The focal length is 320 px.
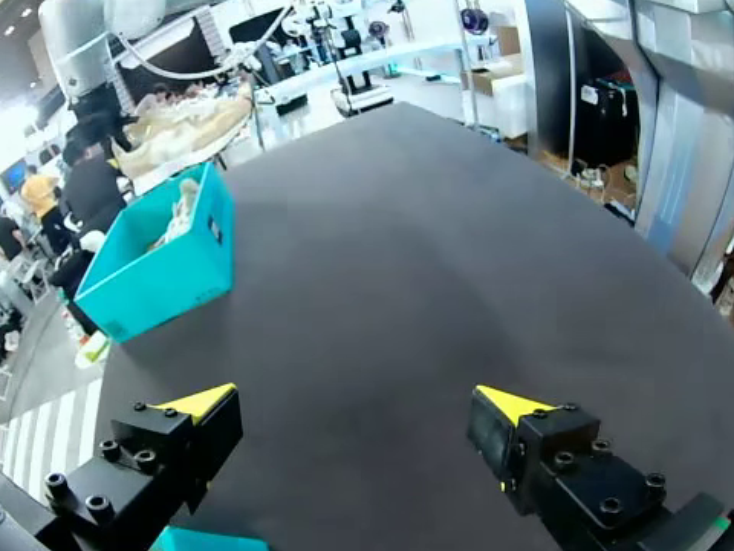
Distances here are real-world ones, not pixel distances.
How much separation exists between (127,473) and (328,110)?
14.139 feet

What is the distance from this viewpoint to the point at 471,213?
0.518 metres

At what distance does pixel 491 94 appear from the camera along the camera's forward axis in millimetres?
1785

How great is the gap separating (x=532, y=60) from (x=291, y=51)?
3.944 meters

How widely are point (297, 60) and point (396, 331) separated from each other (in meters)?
5.098

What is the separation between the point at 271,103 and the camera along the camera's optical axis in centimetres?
184.8

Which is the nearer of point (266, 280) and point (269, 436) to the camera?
point (269, 436)

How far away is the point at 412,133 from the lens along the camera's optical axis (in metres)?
0.813

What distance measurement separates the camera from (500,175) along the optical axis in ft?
1.894

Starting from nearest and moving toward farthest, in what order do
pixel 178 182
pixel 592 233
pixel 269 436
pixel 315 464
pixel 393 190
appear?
pixel 315 464 < pixel 269 436 < pixel 592 233 < pixel 393 190 < pixel 178 182

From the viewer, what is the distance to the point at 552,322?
343 mm

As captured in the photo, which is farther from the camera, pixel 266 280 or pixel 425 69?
pixel 425 69

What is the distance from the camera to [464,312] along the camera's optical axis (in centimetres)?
39.1

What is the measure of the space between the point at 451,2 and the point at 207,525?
444.2 centimetres

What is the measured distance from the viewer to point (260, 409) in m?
0.360

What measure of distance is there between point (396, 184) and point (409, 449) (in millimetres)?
502

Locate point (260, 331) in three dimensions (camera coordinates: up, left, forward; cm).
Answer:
(-8.3, 15.6, 45.3)

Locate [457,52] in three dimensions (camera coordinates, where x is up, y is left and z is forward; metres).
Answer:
(1.937, -0.814, 2.263)

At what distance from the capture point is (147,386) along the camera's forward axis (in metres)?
0.420

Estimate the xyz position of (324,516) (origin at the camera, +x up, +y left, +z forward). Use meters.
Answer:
(-0.240, 0.040, 0.255)

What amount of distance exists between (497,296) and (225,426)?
0.370 metres

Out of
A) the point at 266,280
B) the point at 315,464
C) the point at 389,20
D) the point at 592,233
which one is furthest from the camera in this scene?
the point at 389,20

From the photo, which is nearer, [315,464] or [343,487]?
[343,487]
